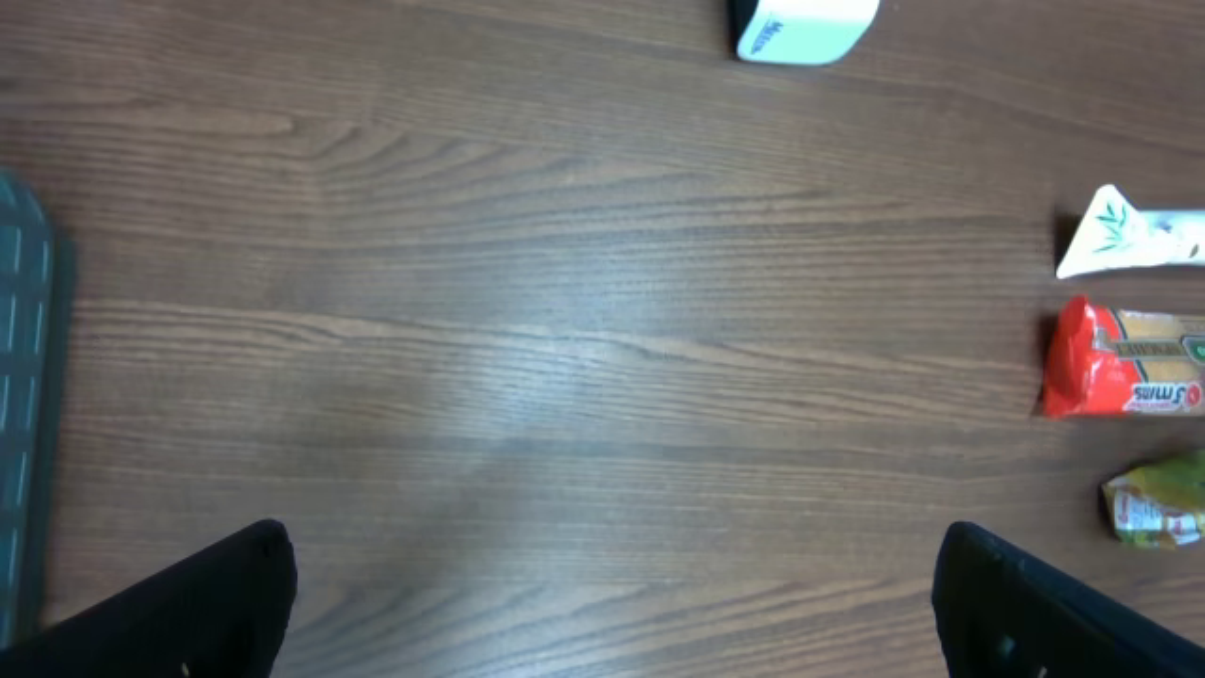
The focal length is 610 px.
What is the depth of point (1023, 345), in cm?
48.3
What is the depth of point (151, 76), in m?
0.36
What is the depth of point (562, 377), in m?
0.40
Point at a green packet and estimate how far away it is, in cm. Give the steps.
Location: (1153, 496)
Opposite edges: (1152, 466), (1174, 549)
Span in pixels = sqrt((1174 - 1152)**2 + (549 - 466)**2) = 86 px
Actual span ~ 6.6 cm
Distance from the camera = focal length * actual span / span in pixels = 610 * 6.6 / 86 = 46.8 cm
